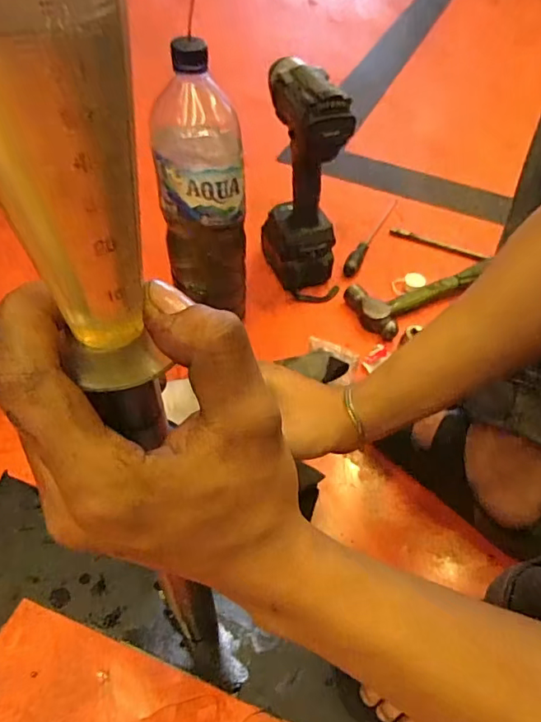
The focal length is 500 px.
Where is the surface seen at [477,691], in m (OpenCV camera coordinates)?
(0.079, 0.127, 0.168)

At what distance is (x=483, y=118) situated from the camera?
47.71 inches

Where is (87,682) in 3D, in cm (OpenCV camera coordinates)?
(-16.3, 28.8, 40.8)

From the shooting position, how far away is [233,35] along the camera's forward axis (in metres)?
1.561

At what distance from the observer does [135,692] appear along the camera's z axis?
402mm

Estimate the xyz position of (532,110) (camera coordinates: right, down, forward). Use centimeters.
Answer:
(57.5, -52.1, 119.5)

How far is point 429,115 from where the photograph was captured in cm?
121.3

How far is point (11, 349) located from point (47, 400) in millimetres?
18

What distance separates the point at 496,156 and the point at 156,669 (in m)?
1.164

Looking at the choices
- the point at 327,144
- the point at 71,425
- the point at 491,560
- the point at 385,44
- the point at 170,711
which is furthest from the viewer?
the point at 385,44

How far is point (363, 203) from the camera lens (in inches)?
37.15

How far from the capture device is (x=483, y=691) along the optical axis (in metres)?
0.168

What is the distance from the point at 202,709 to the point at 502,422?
0.377 m

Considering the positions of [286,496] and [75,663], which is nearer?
[286,496]

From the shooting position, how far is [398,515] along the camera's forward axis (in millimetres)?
526

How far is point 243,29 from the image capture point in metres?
1.582

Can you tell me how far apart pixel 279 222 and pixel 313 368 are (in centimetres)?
26.3

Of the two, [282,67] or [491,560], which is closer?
[491,560]

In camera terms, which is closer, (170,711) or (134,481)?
(134,481)

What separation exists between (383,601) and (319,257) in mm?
614

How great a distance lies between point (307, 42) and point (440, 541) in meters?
1.478

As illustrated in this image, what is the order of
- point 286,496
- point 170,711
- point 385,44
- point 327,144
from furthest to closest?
1. point 385,44
2. point 327,144
3. point 170,711
4. point 286,496

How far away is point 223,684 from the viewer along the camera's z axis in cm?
40.6
